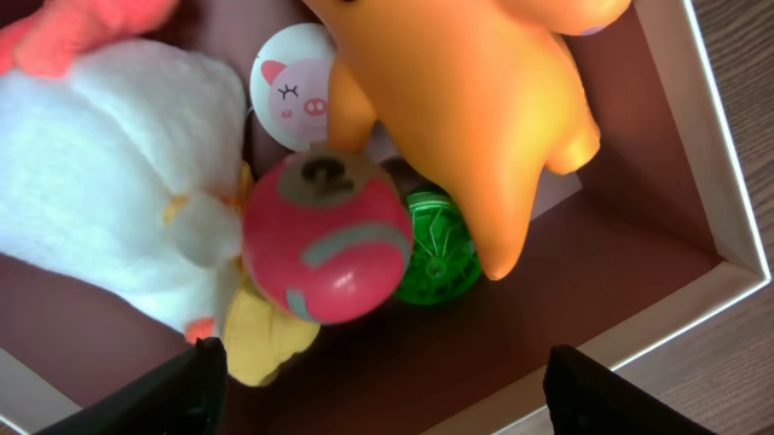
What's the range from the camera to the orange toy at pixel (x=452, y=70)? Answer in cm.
10.7 centimeters.
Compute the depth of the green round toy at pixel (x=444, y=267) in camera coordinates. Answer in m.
0.171 meters.
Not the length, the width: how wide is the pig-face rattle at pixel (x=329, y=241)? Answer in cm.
5.2 centimeters.
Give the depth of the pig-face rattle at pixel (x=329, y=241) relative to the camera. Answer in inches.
4.5 inches.
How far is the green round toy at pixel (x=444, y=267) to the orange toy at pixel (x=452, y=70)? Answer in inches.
3.5 inches.
